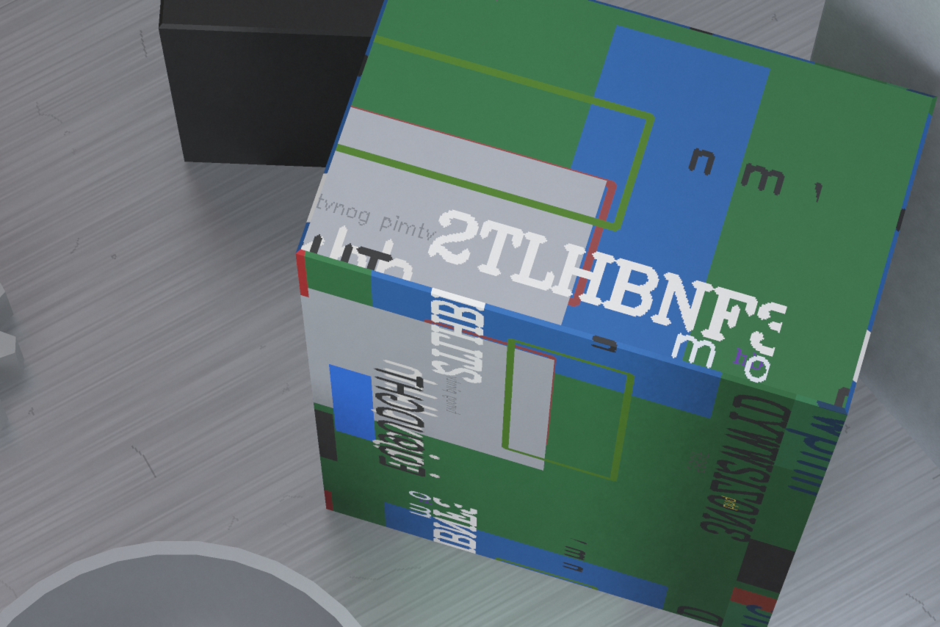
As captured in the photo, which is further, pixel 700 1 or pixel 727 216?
pixel 700 1

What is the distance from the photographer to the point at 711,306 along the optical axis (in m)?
0.576

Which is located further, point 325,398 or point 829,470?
point 829,470

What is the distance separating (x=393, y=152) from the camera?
23.04 inches

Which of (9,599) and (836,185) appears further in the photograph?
(9,599)

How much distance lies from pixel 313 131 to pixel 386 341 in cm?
14.0

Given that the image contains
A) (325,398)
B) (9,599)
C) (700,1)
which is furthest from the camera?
(700,1)

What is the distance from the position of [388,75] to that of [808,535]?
0.629 feet

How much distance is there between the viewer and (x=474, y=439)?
649mm

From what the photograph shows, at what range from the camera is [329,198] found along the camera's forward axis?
22.92 inches

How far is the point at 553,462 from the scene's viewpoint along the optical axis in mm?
648

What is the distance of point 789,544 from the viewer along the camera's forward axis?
2.134ft

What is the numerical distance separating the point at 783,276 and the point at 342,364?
9.8 cm

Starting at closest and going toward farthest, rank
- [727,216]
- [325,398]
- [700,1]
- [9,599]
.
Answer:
[727,216]
[325,398]
[9,599]
[700,1]

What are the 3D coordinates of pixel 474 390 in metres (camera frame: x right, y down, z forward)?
(0.001, 0.015, 0.620)

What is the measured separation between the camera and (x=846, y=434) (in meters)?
0.739

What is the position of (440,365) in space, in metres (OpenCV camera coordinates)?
(-0.006, 0.010, 0.613)

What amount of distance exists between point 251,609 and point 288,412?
0.186 feet

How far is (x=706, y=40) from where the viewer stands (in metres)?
0.593

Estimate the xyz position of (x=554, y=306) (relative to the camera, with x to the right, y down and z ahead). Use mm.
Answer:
(15, -1, 576)

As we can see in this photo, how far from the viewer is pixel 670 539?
67.2 cm

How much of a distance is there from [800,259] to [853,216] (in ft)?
0.042

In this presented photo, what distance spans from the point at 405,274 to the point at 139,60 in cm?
21.0
